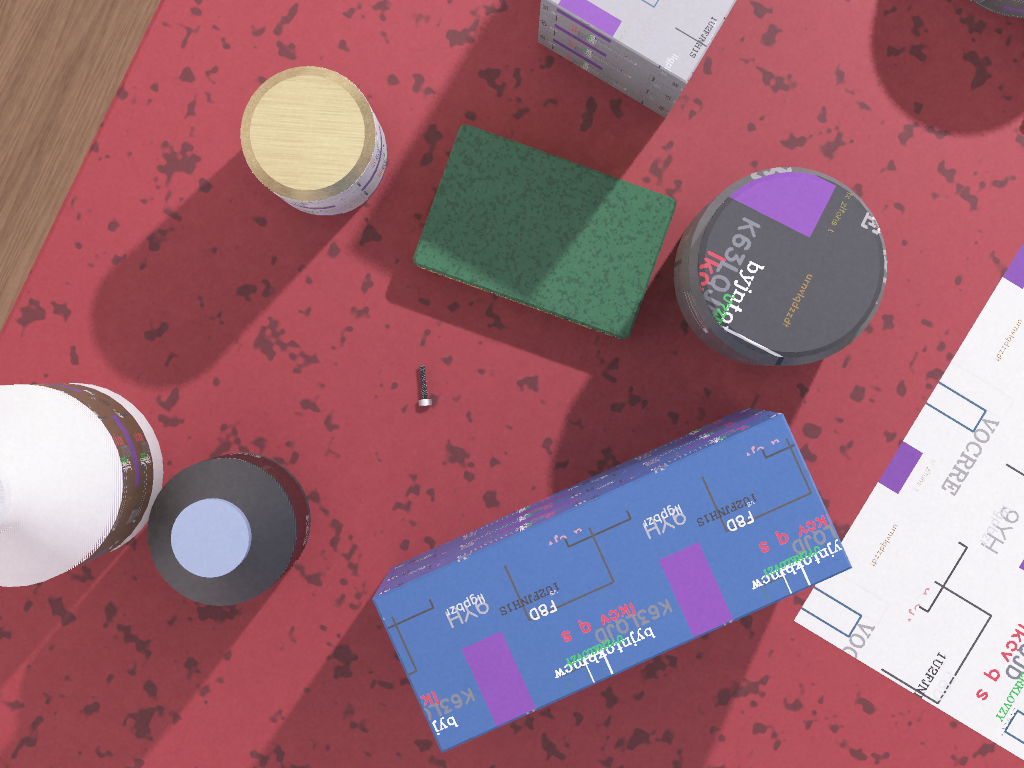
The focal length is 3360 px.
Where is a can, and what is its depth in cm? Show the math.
Location: (314, 141)
Opposite edges: (274, 192), (357, 88)
Size in pixels = √((357 − 274)² + (192 − 88)²) = 133 px
True size ≈ 5.2 cm
Distance from the camera = focal length × true size / size in pixels = 3360 × 5.2 / 133 = 131.4 cm
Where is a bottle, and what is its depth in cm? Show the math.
Location: (228, 528)
Opposite edges: (206, 460), (252, 598)
Size in pixels = √((252 − 206)² + (598 − 460)²) = 145 px
True size ≈ 5.8 cm
Distance from the camera = focal length × true size / size in pixels = 3360 × 5.8 / 145 = 134.4 cm
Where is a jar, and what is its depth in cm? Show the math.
Location: (781, 268)
Opposite edges: (780, 167), (780, 365)
Size in pixels = 365 − 167 = 198 px
True size ≈ 7.8 cm
Distance from the camera = focal length × true size / size in pixels = 3360 × 7.8 / 198 = 132.4 cm
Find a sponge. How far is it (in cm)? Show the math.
Location: (544, 232)
Opposite edges: (436, 193), (652, 270)
Size in pixels = √((652 − 436)² + (270 − 193)²) = 229 px
True size ≈ 9.7 cm
Distance from the camera = focal length × true size / size in pixels = 3360 × 9.7 / 229 = 142.3 cm
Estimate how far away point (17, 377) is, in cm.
144.8
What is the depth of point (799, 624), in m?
1.448
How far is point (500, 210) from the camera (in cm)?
141.8
